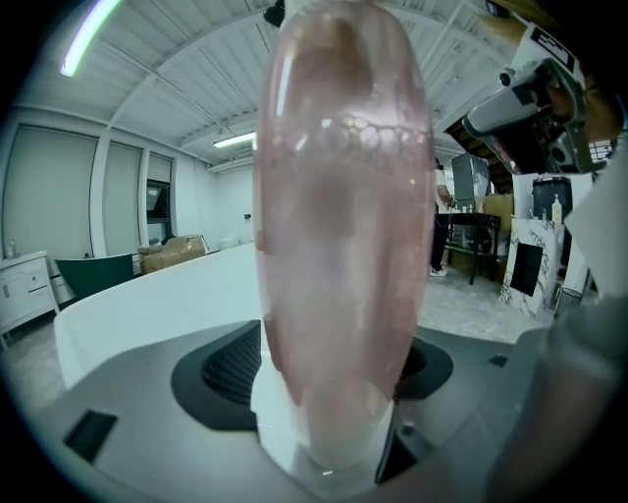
Depth to the spot at (246, 134), please. Roughly is fine. Answer in a sentence.
=> The camera is separated from the spot at (246, 134) by 2.2 m.
Is the camera more than 5 m away from the spot at (219, 201)? Reply YES or NO.
=> NO
whats closer to the camera the spot at (213, 212) or the spot at (432, 287)
Answer in a sentence.
=> Looking at the spot at (213, 212) and the spot at (432, 287), the camera sits closer to the spot at (432, 287).
Which is at less depth: the spot at (222, 216) or the spot at (217, 166)? Answer in a sentence.
=> When the spot at (222, 216) and the spot at (217, 166) are compared by distance to the camera, the closer is the spot at (217, 166).
The spot at (219, 201) and the spot at (246, 134): distance? Roughly is fine. Answer in a sentence.
=> The spot at (219, 201) and the spot at (246, 134) sit about 2.3 m from each other.
